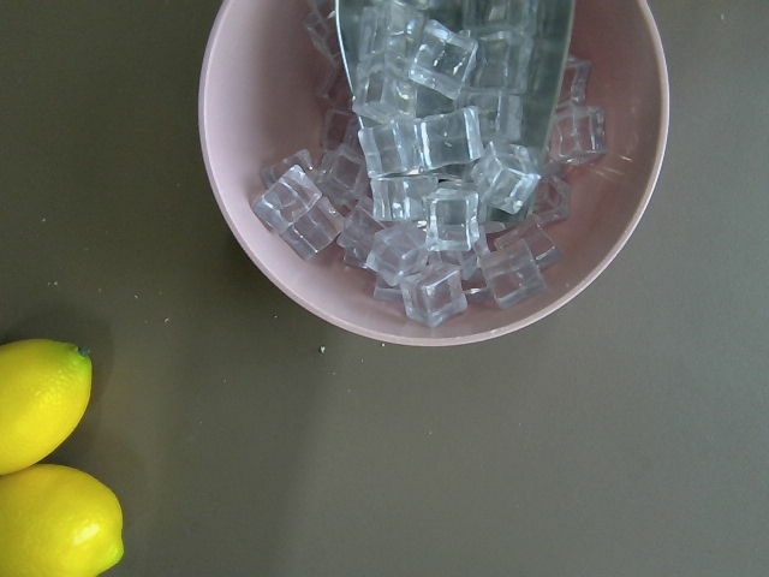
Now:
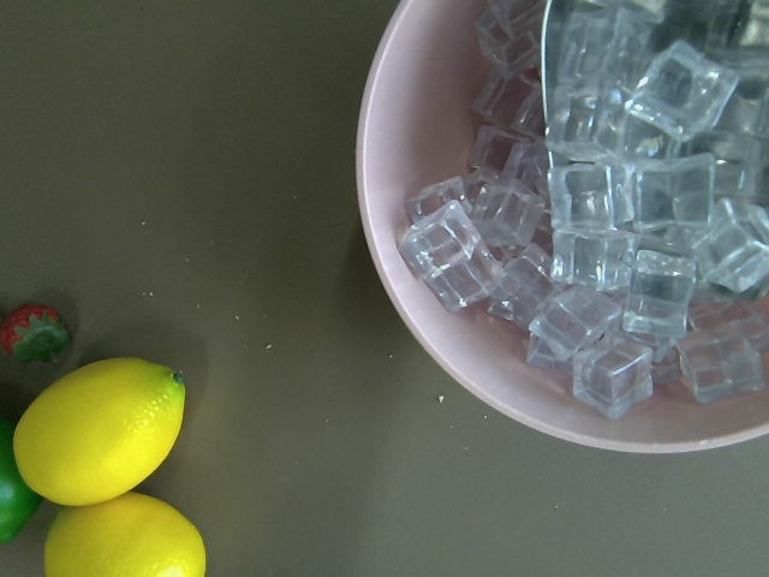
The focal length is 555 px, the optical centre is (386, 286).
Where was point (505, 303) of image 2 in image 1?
[354, 251]
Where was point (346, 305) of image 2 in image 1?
[233, 276]
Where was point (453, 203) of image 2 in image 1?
[294, 166]
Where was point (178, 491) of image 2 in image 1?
[93, 459]
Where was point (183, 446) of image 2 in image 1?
[95, 418]
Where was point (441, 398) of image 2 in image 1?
[323, 349]
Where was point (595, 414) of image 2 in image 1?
[422, 325]
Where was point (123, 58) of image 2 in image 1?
[15, 75]
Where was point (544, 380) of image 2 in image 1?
[387, 308]
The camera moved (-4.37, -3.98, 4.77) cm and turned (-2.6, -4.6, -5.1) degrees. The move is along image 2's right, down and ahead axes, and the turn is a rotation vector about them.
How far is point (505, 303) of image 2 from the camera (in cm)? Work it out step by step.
In image 1: (354, 251)
Lens distortion: small
Without the rotation = (354, 251) rotated by (2.6, 4.6, 5.1) degrees = (403, 225)
Disparity in x = 403 - 505 = -102 px
Pixels from centre = 403 - 386 = 17 px
Depth = (focal length * move right - pixels from centre * move ahead) / disparity = (555 * (-4.37) - 17 * 4.77) / (-102) = (-2425.35 - 81.09) / (-102) = -2506.44 / (-102) = 24.6 cm
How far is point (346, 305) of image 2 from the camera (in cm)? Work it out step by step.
In image 1: (233, 276)
Lens distortion: small
Without the rotation = (233, 276) rotated by (2.6, 4.6, 5.1) degrees = (282, 240)
Disparity in y = 240 - 305 = -65 px
Pixels from centre = 240 - 286 = -46 px
Depth = (focal length * move down - pixels from centre * move ahead) / disparity = (555 * (-3.98) - (-46) * 4.77) / (-65) = (-2208.9 - (-219.42)) / (-65) = -1989.48 / (-65) = 30.6 cm
